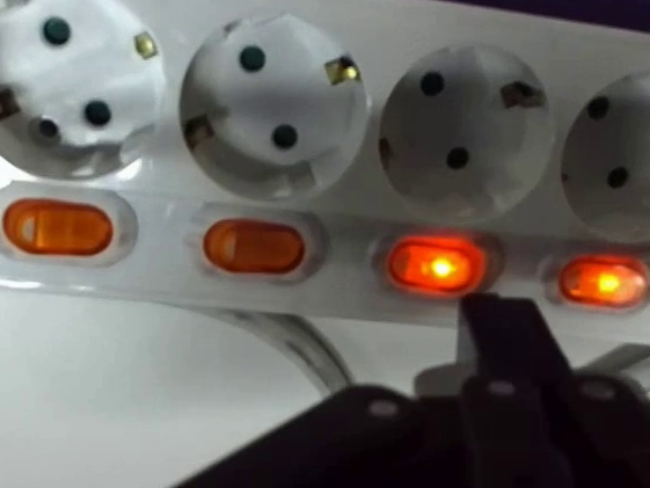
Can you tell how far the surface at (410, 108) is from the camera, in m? ~0.200 metres.
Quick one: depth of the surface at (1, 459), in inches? ~9.4 inches.
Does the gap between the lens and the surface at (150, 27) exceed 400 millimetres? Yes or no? No.
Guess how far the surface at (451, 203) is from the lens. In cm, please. ~19.8 centimetres.
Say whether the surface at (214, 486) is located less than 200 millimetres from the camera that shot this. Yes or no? Yes.
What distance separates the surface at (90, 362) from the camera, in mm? ~232 millimetres.
